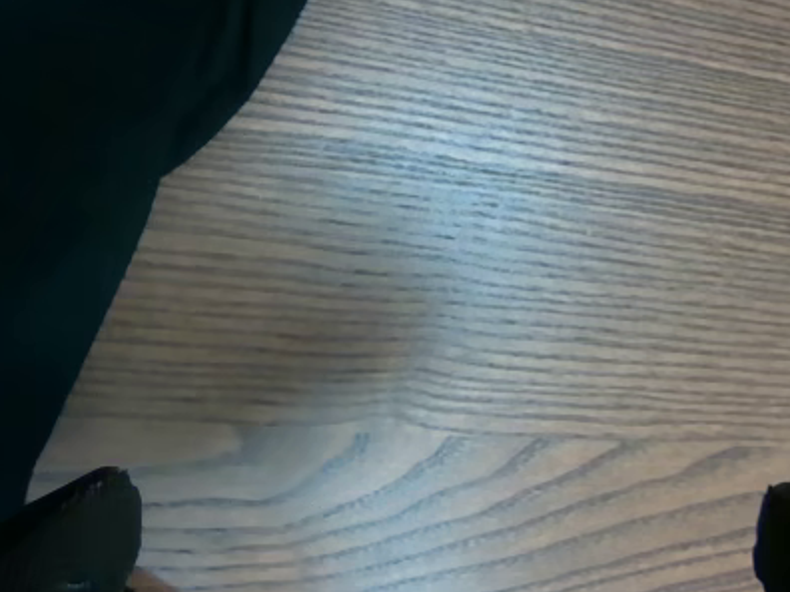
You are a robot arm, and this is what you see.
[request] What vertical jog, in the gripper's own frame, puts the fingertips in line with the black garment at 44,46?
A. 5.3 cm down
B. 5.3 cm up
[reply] B
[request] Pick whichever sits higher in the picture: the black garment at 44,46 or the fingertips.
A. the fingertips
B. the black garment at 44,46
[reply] B
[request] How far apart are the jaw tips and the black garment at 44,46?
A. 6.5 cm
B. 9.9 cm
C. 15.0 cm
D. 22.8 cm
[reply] C
